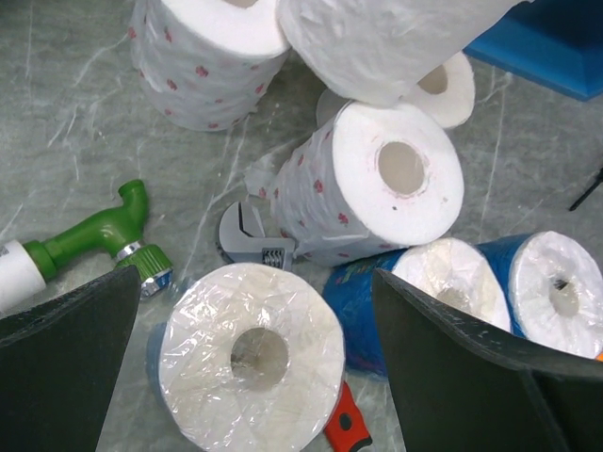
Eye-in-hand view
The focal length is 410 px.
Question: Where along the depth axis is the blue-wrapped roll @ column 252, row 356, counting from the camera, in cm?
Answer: 22.8

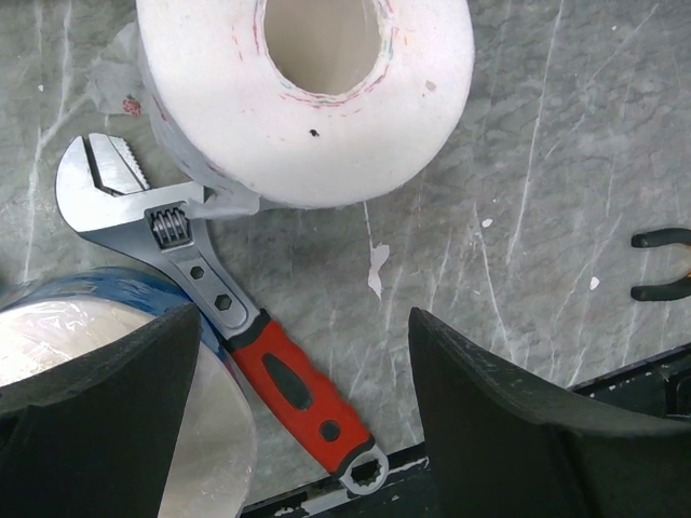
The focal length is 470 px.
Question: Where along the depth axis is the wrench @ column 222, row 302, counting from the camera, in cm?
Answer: 24.8

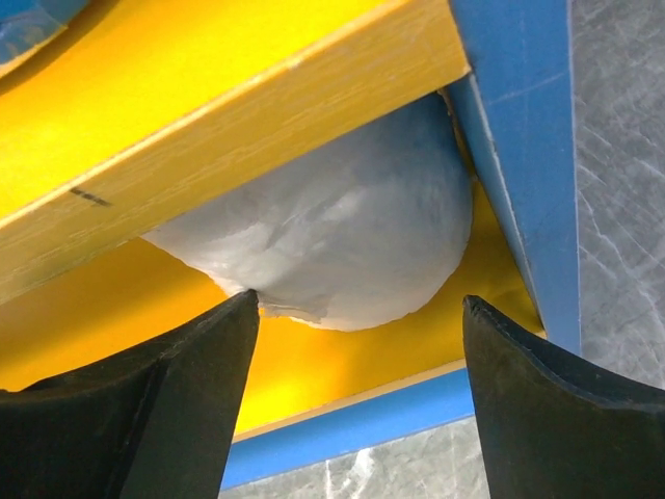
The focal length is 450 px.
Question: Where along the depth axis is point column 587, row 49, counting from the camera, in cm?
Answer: 34.2

